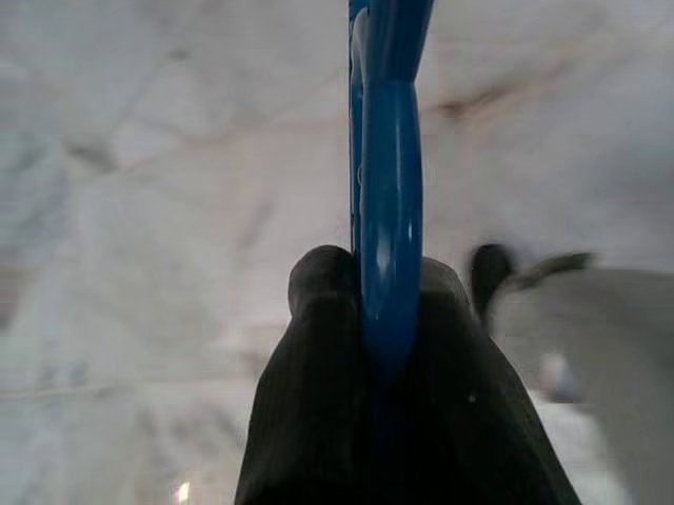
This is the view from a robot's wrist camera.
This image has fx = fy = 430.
Prompt: Now determine: pixel (477,243) or pixel (153,325), which is farther from the camera?
Response: pixel (153,325)

Prompt: What's nearer the camera in this picture, pixel (144,339) or pixel (335,314)?
Response: pixel (335,314)

Prompt: How much distance separates the camera from pixel (142,425) in centimeters?
Response: 77.8

Prompt: What depth would a depth sensor at the camera report for pixel (39,103) in centimeters?
Response: 82.5

Prompt: Camera distance of pixel (91,347) in centimeters?
Response: 80.0

Prompt: What distance is there between pixel (91,347) and pixel (153,325) in centimeters?
Response: 14.0

Prompt: Roughly how far is pixel (142,425) from pixel (39,103) in the actual scene in centimeters?
Response: 64.6

